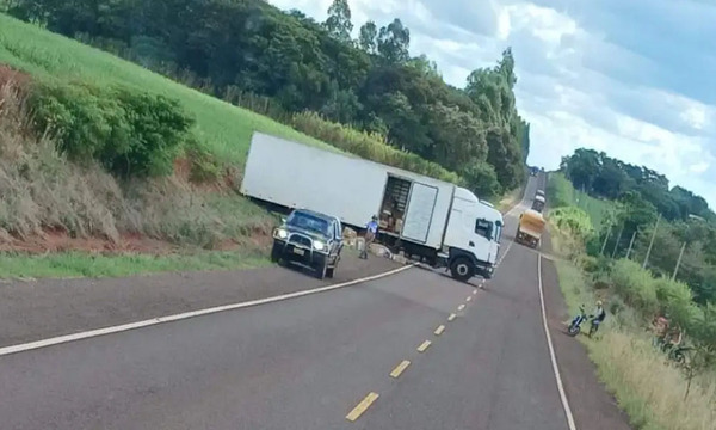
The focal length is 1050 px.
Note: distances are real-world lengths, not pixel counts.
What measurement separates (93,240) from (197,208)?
28.0 ft

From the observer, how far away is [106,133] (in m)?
25.8

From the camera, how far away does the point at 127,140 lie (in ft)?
88.3

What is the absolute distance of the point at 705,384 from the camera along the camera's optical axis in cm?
2948

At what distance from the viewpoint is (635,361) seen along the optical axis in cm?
2748

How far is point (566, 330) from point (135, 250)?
1870cm

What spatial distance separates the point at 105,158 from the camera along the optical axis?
26969 mm

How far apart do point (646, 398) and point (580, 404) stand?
8.45 feet

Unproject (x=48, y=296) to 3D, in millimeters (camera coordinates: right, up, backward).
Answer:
(-4246, -1121, -14406)

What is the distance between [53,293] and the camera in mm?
14820

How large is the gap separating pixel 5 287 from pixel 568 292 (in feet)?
156

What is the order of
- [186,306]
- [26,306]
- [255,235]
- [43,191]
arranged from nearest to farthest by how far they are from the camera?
[26,306], [186,306], [43,191], [255,235]

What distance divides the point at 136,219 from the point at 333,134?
5148 cm

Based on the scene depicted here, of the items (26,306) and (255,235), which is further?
(255,235)

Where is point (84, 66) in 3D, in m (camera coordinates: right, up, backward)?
(-9.80, 5.32, -37.59)

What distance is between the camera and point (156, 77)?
57.0m

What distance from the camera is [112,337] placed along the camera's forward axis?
42.2 feet

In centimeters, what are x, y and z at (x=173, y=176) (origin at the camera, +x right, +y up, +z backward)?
(-568, 120, -3238)

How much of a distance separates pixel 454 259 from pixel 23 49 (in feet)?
69.0

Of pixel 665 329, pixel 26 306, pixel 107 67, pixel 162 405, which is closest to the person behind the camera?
pixel 162 405

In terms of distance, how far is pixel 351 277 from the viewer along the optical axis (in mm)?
33500

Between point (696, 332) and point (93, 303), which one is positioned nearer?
point (93, 303)

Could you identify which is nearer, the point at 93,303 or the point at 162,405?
the point at 162,405
